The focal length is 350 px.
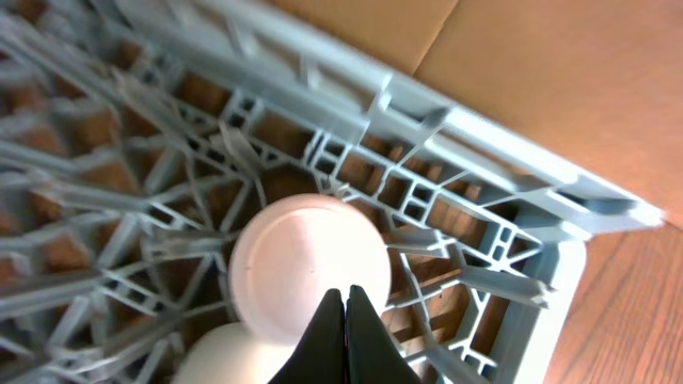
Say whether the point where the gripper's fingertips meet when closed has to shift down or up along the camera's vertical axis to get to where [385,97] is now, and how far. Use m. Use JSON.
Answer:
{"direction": "up", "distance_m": 0.080}

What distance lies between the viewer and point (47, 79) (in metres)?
0.228

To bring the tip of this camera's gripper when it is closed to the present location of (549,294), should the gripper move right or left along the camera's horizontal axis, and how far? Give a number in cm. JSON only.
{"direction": "right", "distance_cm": 9.4}

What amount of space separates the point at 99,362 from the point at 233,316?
0.254 ft

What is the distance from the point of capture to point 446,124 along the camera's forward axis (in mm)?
158

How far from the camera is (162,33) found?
20.6cm

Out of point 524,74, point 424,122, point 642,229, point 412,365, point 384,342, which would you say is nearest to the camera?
point 384,342

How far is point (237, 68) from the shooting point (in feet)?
0.666

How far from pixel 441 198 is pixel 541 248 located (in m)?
0.074

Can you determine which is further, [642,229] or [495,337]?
[642,229]

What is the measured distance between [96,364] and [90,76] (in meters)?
0.167

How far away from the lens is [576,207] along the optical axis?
175 millimetres

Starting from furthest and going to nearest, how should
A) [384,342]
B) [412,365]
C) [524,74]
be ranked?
1. [412,365]
2. [524,74]
3. [384,342]

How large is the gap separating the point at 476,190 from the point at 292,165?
13.0 cm

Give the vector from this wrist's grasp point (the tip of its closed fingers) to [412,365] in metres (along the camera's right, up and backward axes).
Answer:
(0.050, -0.084, -0.139)

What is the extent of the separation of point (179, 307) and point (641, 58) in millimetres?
283

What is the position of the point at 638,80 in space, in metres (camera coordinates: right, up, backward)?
(0.154, 0.057, -0.176)

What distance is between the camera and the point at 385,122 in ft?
0.604

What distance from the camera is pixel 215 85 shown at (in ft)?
0.804

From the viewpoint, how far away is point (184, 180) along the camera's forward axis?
0.752 feet

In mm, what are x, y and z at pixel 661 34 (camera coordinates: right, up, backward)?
(142, 69, -152)

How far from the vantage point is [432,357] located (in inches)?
8.38

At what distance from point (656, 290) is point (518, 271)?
0.112 metres

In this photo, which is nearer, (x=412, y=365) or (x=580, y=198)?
(x=580, y=198)

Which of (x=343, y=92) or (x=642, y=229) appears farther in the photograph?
(x=642, y=229)

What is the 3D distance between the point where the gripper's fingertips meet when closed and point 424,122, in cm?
11.2

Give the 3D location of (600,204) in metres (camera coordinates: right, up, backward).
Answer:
(0.129, -0.007, -0.169)
